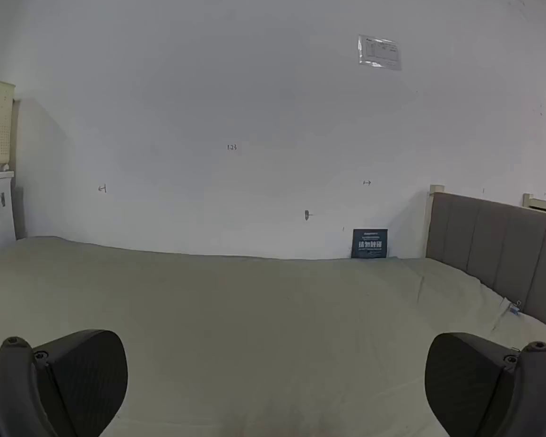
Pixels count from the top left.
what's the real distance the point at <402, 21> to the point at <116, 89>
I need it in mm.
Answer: Estimated: 1467 mm.
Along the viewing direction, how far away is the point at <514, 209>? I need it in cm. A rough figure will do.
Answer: That's 61 cm.
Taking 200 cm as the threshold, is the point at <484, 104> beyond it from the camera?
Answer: Nope
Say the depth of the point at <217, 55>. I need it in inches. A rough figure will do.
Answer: It's roughly 41 in from the lens.
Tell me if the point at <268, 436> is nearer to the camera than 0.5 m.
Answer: Yep
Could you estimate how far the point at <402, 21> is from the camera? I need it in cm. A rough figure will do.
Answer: Depth: 101 cm.
